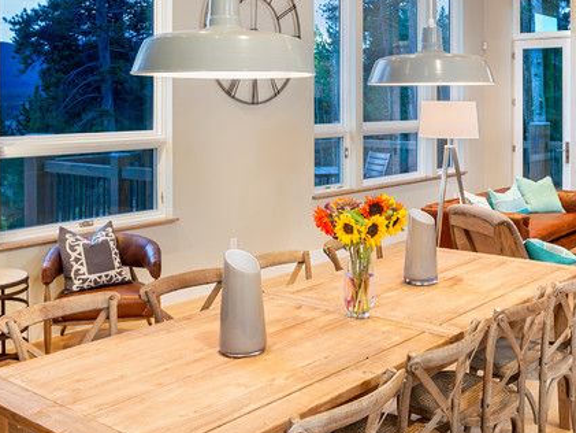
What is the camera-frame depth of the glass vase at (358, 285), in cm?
269.7
